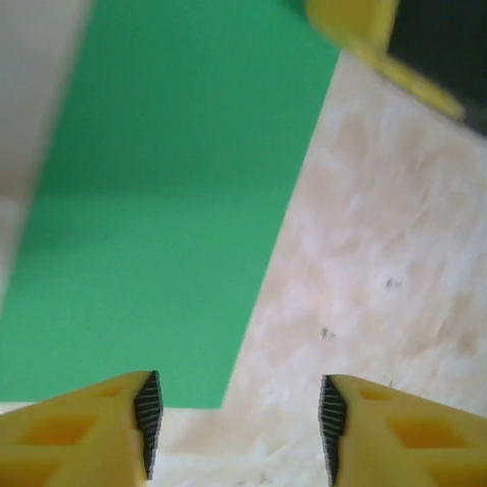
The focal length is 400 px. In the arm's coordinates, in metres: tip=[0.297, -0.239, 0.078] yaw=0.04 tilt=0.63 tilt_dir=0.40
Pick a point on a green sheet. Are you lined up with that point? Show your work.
Green sheet: pixel (189, 116)
Where the gripper would land, going straight down: (139, 303)
Offset right in the picture ≈ 0.022 m
Offset up in the picture ≈ 0.067 m
Picture right, in the arm's axes = (cos(yaw), sin(yaw)) = (cos(0.04), sin(0.04)) = (0.999, 0.040)
Picture up, in the arm's axes = (-sin(yaw), cos(yaw)) = (-0.040, 0.999)
Move = offset right × picture right + offset up × picture up = 0.022 × (0.999, 0.040) + 0.067 × (-0.040, 0.999) = (0.019, 0.068) m
Target = tip + move = (0.297, -0.239) + (0.019, 0.068) = (0.316, -0.171) m
Length of the move = √(0.019² + 0.068²) = 0.071 m
Lined up (within 0.02 m)? 0.071 ≥ 0.02, so no
